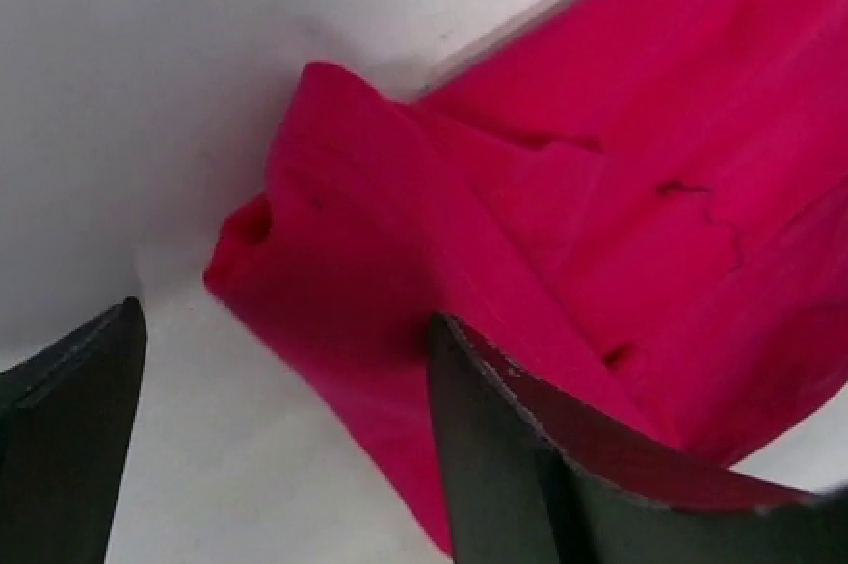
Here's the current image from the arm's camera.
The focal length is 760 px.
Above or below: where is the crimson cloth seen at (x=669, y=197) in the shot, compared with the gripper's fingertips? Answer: In the shot, the crimson cloth seen at (x=669, y=197) is above the gripper's fingertips.
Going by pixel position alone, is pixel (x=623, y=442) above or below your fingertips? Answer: Pixel (x=623, y=442) appears below the fingertips in the photo.
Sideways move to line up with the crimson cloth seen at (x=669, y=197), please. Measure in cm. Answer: Close to 9.9 centimeters right.
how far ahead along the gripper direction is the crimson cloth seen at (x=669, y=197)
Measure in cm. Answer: 5.4 centimeters.
